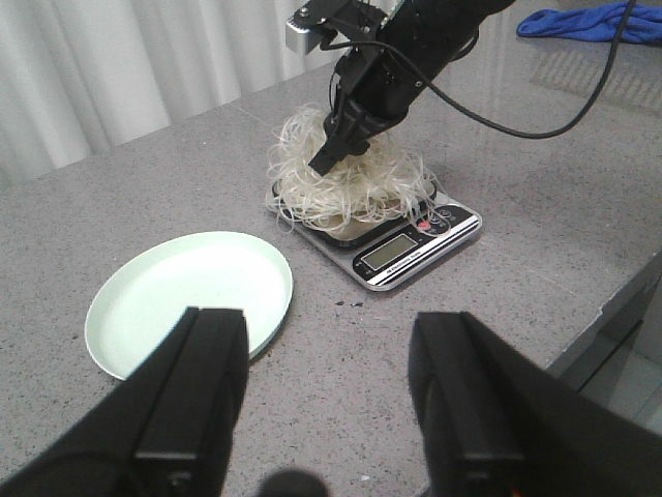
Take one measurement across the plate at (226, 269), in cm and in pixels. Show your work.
Actual span ≈ 18.3 cm
Edge pixels: (86, 318), (292, 284)
Span in the image = √((292 - 86)² + (318 - 284)²) = 209 px
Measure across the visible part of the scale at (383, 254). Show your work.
Actual span ≈ 14.9 cm
Edge pixels: (331, 258), (480, 227)
Span in the image = √((480 - 331)² + (258 - 227)²) = 152 px
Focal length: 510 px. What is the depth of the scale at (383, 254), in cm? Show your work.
Distance from the camera = focal length × actual span / span in the image = 510 × 14.9 / 152 = 50.0 cm
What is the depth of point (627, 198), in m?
0.54
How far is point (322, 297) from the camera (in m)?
0.47
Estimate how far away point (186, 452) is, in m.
0.07
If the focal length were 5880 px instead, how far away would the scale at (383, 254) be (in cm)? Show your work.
Distance from the camera = focal length × actual span / span in the image = 5880 × 14.9 / 152 = 576.4 cm
